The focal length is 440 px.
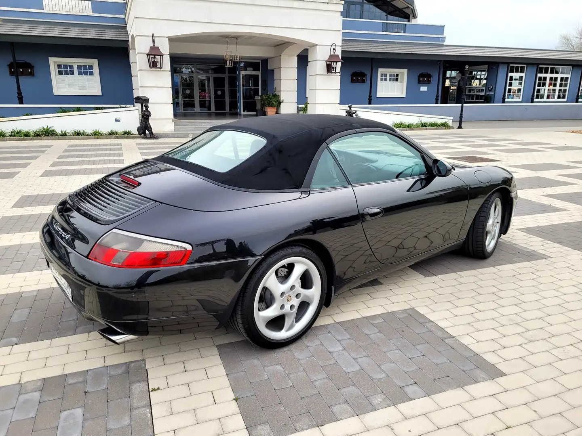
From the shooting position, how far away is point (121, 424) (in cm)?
232

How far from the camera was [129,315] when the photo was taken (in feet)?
8.09

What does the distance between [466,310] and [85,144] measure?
47.4 feet

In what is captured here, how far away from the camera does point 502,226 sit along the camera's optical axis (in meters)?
4.90

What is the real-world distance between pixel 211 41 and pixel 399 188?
64.8 feet

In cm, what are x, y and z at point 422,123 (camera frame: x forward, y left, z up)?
(2153, -646, 464)

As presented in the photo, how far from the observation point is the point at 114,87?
21.5 m

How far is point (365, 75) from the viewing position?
85.2 feet

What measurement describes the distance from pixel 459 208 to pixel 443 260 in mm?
835

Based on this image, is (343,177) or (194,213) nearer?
(194,213)

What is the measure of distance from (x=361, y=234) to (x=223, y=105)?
24.6 m

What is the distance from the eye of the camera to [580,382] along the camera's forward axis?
2.73 m

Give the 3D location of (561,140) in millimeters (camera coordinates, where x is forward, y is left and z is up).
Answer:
(16891, -10374, 2972)

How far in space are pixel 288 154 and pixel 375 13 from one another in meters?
36.3

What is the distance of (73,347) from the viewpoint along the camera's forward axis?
9.91 ft

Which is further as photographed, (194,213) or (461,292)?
(461,292)

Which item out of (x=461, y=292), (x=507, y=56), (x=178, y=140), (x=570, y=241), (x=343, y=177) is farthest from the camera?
(x=507, y=56)

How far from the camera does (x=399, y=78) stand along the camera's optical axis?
27.3 meters

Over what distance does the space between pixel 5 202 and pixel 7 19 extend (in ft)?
58.8

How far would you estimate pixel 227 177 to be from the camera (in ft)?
9.70

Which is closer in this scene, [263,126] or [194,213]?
[194,213]

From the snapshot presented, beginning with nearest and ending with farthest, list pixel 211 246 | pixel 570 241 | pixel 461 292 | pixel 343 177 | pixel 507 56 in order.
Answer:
1. pixel 211 246
2. pixel 343 177
3. pixel 461 292
4. pixel 570 241
5. pixel 507 56

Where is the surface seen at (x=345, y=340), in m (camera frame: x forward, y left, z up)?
(3.15, -0.39, -0.88)
